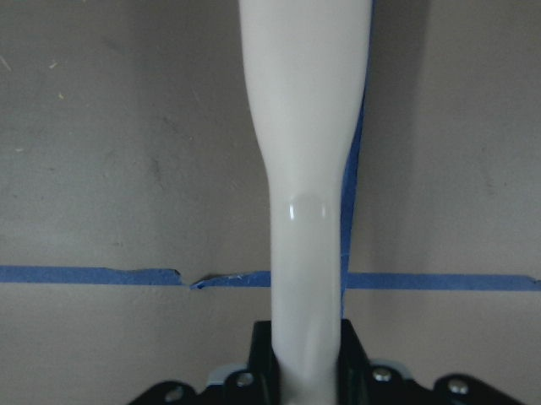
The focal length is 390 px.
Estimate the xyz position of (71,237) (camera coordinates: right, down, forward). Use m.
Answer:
(-0.101, 0.017, 0.199)

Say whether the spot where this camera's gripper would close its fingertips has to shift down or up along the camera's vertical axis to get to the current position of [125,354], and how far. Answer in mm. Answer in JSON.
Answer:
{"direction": "down", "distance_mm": 28}

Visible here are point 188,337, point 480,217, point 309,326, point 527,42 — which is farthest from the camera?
point 188,337

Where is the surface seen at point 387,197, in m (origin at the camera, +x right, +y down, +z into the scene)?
(0.057, -0.003, 0.194)

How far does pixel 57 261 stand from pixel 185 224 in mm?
71

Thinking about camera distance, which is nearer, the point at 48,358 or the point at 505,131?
the point at 505,131

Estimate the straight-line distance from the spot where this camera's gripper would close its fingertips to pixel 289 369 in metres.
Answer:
0.036

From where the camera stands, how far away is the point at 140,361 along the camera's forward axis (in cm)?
22.5

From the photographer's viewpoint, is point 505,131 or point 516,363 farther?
point 516,363

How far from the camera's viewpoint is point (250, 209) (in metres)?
0.196

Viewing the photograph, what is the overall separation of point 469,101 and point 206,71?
0.120 m

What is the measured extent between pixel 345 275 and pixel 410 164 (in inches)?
2.62

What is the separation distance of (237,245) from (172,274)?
0.038 meters

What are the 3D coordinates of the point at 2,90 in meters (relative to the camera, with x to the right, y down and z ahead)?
(-0.121, -0.051, 0.175)

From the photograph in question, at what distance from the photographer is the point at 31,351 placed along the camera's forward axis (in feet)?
0.726

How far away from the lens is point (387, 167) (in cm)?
18.9

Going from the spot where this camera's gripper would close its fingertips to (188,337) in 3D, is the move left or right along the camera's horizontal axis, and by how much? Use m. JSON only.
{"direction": "left", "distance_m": 0.059}

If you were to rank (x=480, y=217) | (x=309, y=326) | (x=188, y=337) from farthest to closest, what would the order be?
(x=188, y=337) → (x=480, y=217) → (x=309, y=326)

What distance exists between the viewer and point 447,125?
18.3 centimetres

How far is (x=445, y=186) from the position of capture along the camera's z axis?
19.3 cm

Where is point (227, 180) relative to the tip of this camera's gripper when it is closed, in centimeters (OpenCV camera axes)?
(-3.3, -6.9, 3.0)

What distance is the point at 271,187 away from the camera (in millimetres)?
127

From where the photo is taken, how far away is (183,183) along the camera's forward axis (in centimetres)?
19.1

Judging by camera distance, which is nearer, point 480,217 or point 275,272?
point 275,272

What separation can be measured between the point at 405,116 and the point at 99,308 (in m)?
0.186

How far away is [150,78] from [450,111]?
0.451ft

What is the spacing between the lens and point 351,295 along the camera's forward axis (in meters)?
0.213
